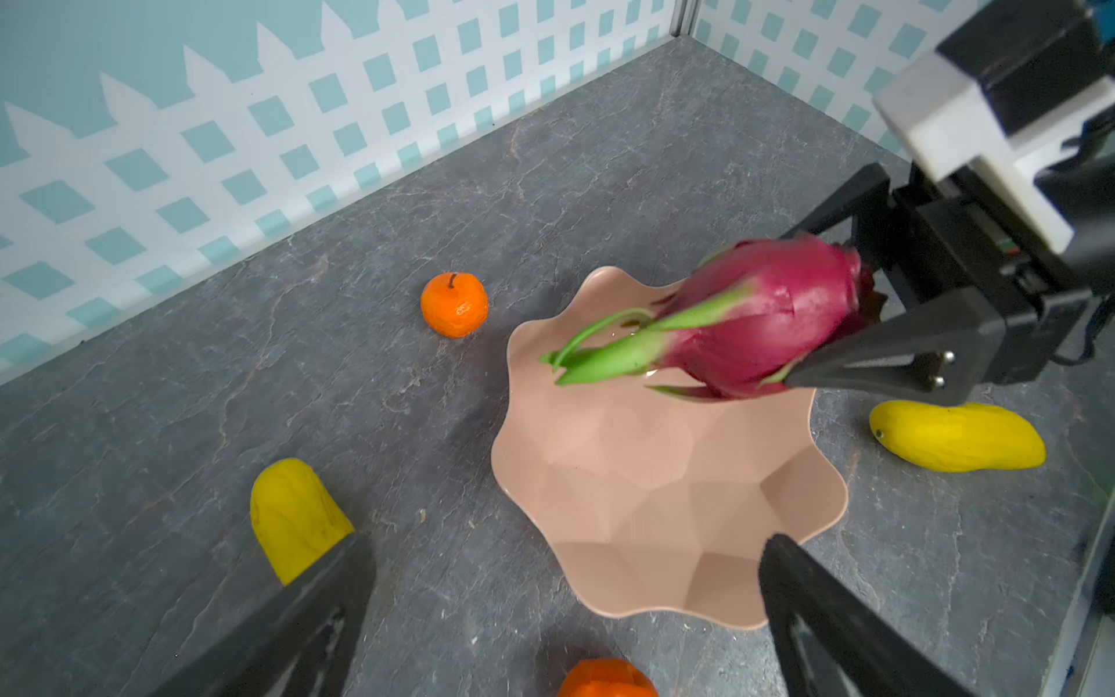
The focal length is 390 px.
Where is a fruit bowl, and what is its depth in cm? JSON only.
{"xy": [656, 485], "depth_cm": 31.9}
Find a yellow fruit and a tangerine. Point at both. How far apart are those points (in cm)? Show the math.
Yellow fruit: at (299, 524), depth ≈ 26.2 cm
Tangerine: at (455, 298), depth ≈ 35.3 cm
Gap across the image ≈ 17.0 cm
Depth gap = 35.3 − 26.2 = 9.1 cm
Total distance = √(gap across the image² + depth gap²) = √(17.0² + 9.1²) = 19.3 cm
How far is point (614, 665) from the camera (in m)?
0.237
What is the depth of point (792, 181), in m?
0.504
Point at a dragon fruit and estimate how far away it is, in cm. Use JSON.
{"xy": [776, 296], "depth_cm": 19.2}
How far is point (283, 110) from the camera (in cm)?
39.7
